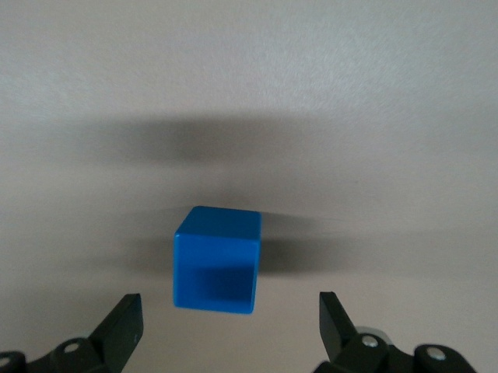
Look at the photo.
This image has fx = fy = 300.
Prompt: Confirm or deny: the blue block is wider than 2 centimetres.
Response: yes

